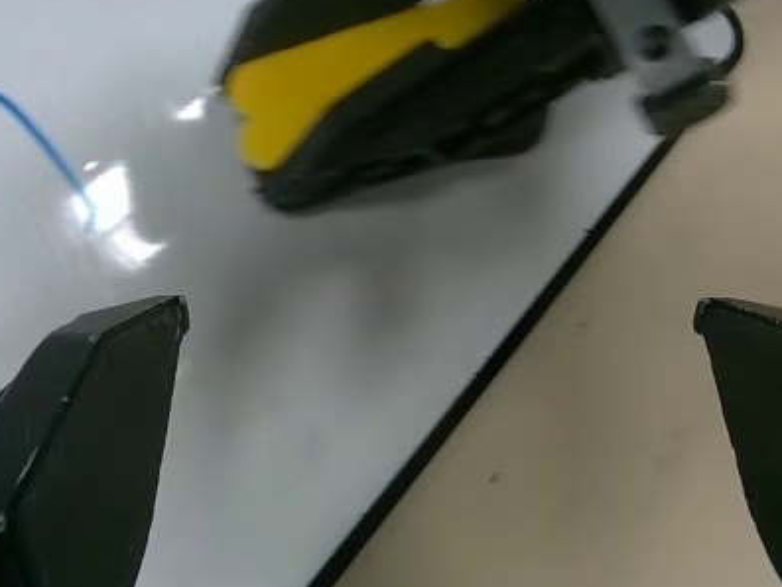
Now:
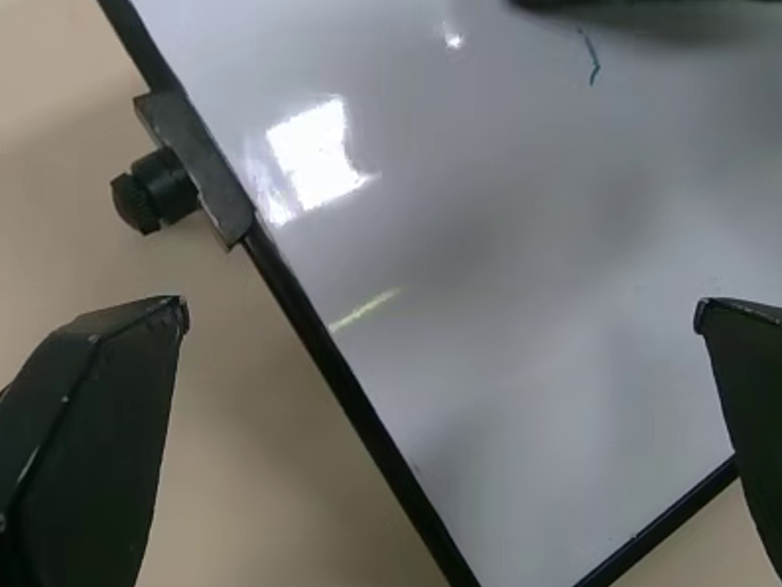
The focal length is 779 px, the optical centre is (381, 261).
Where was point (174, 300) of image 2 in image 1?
on the gripper
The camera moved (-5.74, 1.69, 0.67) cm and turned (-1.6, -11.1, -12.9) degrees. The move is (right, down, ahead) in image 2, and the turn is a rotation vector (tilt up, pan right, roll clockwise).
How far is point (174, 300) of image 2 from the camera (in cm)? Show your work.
Same point in image 1: it moves with the camera, so can't triangulate
Depth ≈ 10.3 cm
